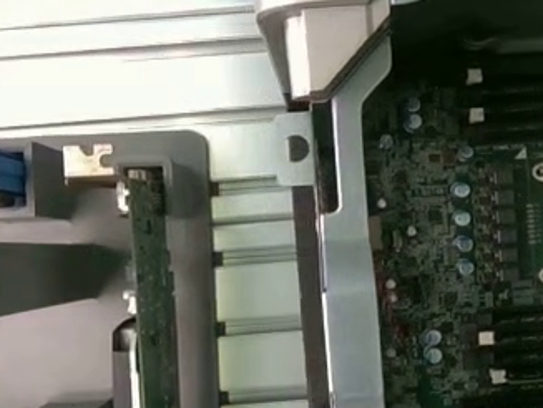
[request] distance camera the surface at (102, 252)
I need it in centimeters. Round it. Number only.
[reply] 38
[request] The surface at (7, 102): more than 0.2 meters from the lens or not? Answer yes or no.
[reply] yes
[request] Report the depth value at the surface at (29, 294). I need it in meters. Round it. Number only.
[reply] 0.28
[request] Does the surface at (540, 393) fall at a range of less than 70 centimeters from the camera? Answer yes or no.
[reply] yes
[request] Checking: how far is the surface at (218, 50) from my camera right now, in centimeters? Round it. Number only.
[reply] 38
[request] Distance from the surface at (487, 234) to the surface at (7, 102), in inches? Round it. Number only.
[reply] 11
